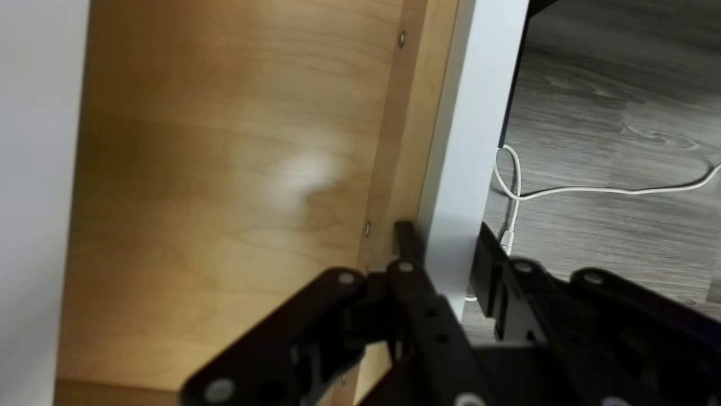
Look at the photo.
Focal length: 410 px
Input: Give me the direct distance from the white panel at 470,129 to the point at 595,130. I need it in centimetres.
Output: 102.0 centimetres
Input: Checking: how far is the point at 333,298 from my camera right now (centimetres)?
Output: 11.0 centimetres
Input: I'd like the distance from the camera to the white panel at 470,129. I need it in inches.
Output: 5.8 inches
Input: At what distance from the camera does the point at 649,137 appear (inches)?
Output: 40.4 inches
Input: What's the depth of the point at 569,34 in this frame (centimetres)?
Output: 96.7 centimetres
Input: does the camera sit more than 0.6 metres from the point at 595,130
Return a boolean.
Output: true
